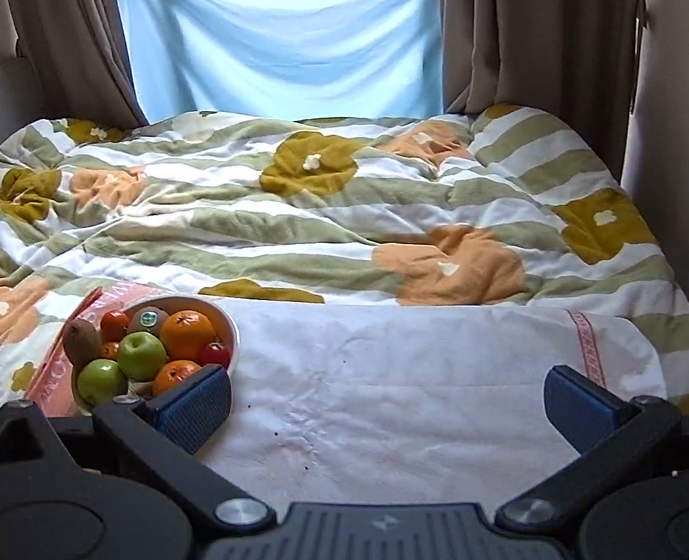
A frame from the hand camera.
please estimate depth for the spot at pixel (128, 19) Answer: The camera is 59.1 in from the spot at pixel (128, 19).
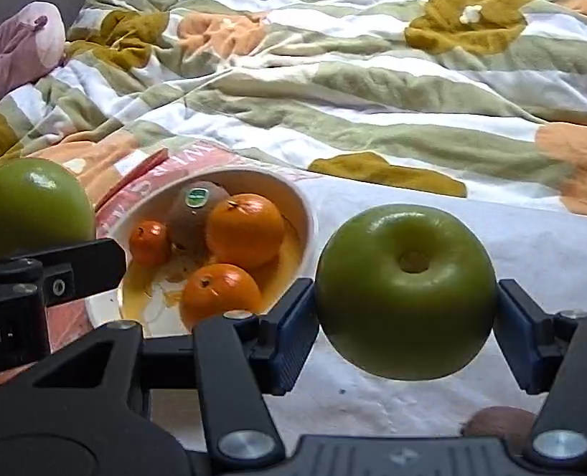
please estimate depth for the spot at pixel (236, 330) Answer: The camera is 4.4 in from the spot at pixel (236, 330).
